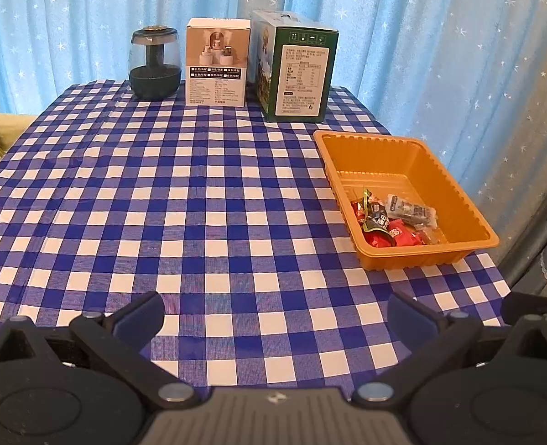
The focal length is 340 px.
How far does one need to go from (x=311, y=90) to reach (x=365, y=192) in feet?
0.935

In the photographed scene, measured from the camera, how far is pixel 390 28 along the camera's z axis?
84.7cm

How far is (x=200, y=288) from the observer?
374mm

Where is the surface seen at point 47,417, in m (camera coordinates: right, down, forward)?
(-0.042, 0.037, 0.045)

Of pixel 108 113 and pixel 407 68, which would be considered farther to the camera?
pixel 407 68

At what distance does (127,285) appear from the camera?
36.1 centimetres

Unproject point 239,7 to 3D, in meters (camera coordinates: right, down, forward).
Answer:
(-0.092, -0.565, 0.767)

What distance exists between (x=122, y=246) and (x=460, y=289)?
0.447m

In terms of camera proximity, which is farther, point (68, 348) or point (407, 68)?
point (407, 68)

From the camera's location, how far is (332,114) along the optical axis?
2.462ft

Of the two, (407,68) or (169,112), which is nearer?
(169,112)

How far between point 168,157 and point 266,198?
191 millimetres

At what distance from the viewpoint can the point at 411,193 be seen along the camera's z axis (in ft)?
1.826

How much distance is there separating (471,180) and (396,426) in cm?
135.3

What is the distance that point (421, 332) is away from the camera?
0.339 feet

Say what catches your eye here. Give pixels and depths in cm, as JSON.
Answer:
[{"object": "blue-and-white worktop", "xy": [176, 215], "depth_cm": 45.6}]

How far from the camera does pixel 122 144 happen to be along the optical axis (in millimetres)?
567

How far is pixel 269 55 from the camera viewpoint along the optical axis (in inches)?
23.99
